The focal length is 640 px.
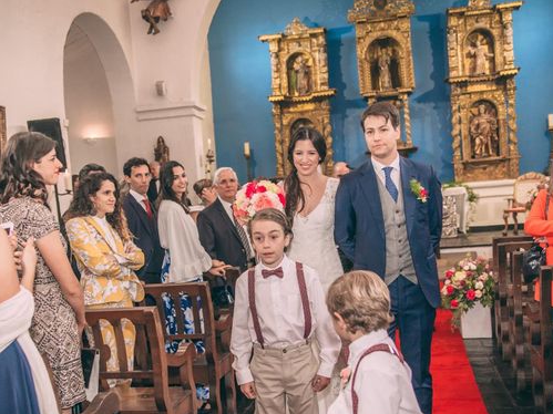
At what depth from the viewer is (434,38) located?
43.7 ft

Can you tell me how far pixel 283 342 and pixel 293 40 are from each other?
11056 millimetres

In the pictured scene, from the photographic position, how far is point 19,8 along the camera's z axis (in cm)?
696

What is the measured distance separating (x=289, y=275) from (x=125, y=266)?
1.35 m

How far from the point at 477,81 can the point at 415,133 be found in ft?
5.02

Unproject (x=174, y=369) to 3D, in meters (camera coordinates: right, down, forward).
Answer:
(-0.67, 1.07, 4.16)

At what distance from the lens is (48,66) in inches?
294

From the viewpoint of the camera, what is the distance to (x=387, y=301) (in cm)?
215

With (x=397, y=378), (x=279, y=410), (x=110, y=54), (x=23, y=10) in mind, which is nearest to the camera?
(x=397, y=378)

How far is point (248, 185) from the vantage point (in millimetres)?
3530

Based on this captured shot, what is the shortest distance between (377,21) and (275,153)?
3.32 metres

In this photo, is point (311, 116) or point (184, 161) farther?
point (311, 116)

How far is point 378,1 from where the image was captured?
13.0m

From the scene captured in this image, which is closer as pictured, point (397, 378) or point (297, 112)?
point (397, 378)

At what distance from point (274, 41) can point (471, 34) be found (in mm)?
3893

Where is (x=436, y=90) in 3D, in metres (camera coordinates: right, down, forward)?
(3.24, -2.37, 13.32)

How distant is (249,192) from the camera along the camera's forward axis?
3473mm

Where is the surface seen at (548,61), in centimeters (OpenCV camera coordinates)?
(532, -285, 1296)

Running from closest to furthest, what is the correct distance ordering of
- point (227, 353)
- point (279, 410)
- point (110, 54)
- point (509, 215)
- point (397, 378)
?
point (397, 378) → point (279, 410) → point (227, 353) → point (110, 54) → point (509, 215)

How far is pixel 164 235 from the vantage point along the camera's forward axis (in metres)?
4.94

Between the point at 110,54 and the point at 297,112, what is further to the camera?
the point at 297,112

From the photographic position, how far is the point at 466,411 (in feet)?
14.1

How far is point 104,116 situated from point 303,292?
12080 mm
